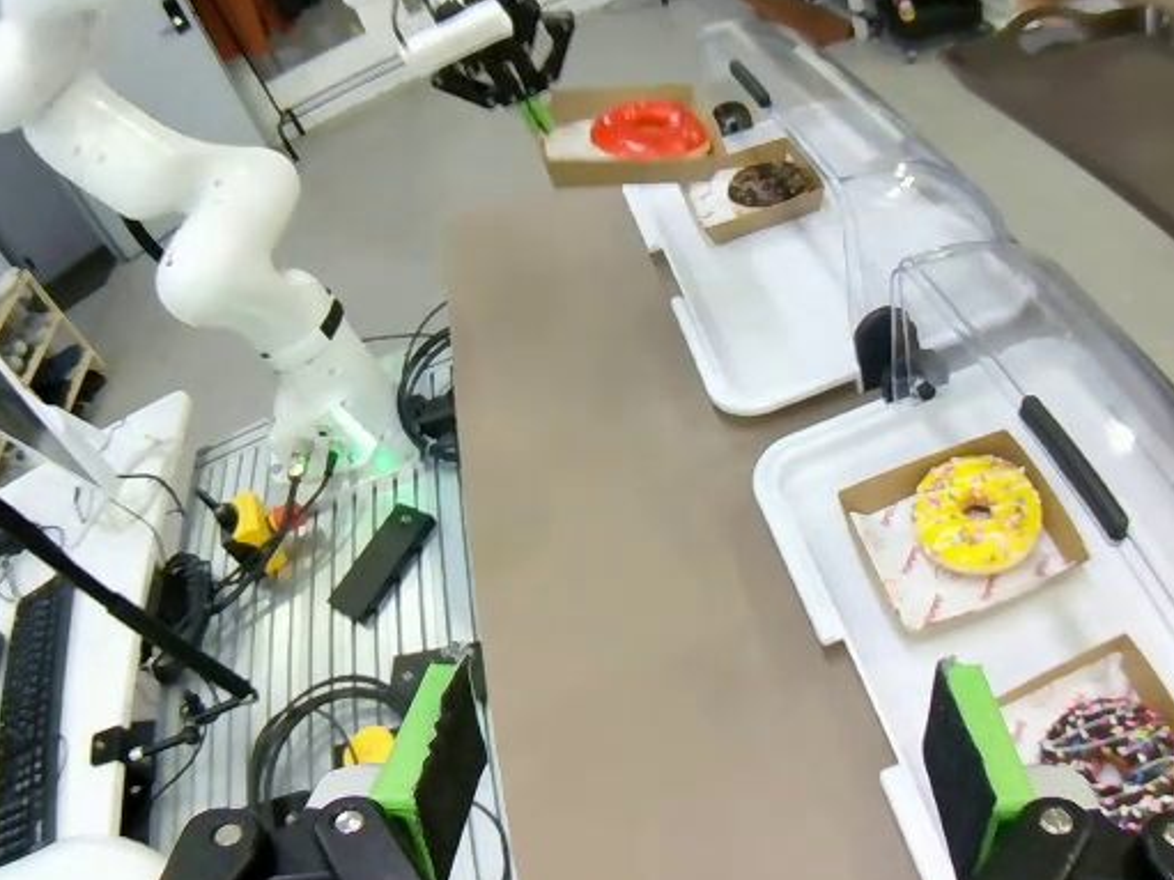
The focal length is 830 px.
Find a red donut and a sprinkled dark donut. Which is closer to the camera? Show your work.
Red donut: at (646, 127), depth ≈ 61.8 cm
Sprinkled dark donut: at (1115, 740), depth ≈ 42.2 cm
Compare the depths: 42.2 < 61.8
Closer: sprinkled dark donut
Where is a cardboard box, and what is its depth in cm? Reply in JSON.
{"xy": [747, 219], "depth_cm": 85.9}
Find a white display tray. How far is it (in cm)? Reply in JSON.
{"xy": [1110, 598], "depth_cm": 51.2}
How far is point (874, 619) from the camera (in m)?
0.559
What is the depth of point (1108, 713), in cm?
43.7
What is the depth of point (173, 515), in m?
1.053
